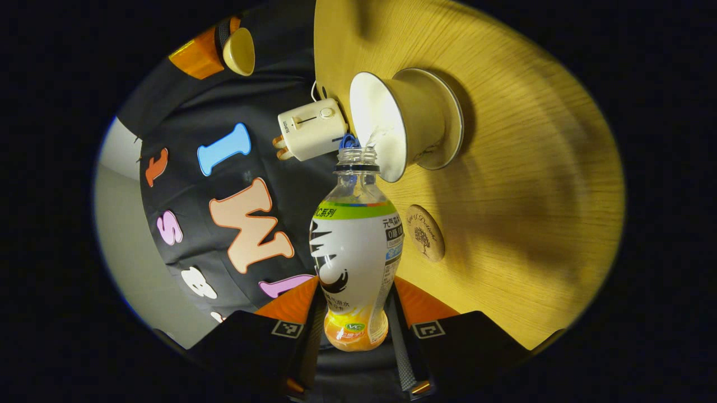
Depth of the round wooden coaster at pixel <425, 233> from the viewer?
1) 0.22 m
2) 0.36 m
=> 1
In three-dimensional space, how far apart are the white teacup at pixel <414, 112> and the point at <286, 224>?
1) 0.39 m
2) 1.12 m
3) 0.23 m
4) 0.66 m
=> 4
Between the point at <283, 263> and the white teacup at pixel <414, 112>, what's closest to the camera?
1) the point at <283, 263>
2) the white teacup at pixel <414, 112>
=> 2
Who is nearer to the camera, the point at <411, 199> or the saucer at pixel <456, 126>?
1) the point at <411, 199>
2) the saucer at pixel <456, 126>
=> 2
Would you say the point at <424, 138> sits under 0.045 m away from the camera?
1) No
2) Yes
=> 1
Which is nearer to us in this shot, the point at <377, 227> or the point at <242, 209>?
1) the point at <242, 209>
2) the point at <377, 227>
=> 2
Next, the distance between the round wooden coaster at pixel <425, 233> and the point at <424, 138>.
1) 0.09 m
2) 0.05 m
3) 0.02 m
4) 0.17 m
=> 4
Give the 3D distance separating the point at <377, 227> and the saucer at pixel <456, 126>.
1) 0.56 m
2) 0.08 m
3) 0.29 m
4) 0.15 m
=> 2
